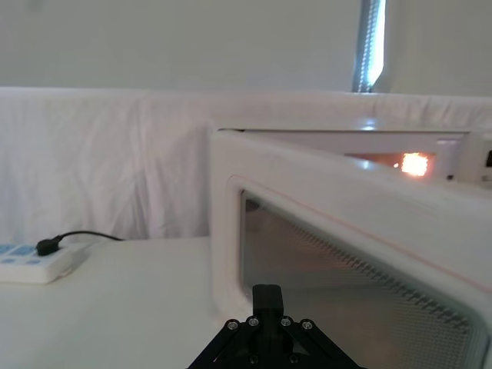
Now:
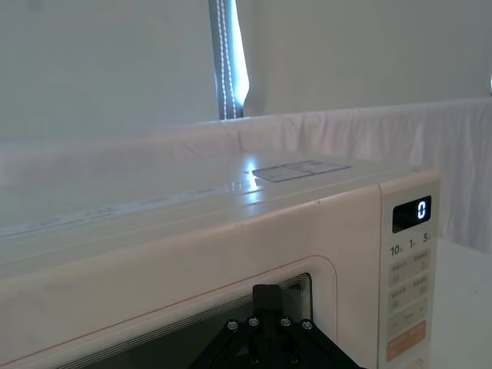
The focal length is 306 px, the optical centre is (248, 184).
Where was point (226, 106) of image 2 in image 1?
[362, 83]
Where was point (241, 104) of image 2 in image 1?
[372, 83]
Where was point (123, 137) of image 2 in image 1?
[296, 95]
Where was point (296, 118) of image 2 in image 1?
[423, 99]
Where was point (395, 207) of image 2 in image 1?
[490, 151]
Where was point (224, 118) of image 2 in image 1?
[356, 93]
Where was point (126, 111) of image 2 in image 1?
[284, 79]
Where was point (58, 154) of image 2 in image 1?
[258, 100]
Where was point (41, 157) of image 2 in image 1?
[248, 101]
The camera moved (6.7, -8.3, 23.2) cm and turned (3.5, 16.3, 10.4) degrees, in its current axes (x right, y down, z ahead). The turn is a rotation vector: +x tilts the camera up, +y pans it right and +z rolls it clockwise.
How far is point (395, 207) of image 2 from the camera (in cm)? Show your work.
In image 1: (490, 151)
Lens distortion: small
Without the rotation = (490, 151) rotated by (-3.5, -16.3, -10.4) degrees = (365, 144)
Shift in y = 144 - 207 = -63 px
Pixels from centre = 144 - 184 = -40 px
Depth = (focal length * move down - pixels from centre * move ahead) / shift = (306 * (-8.3) - (-40) * 23.2) / (-63) = (-2539.8 - (-928)) / (-63) = -1611.8 / (-63) = 25.6 cm
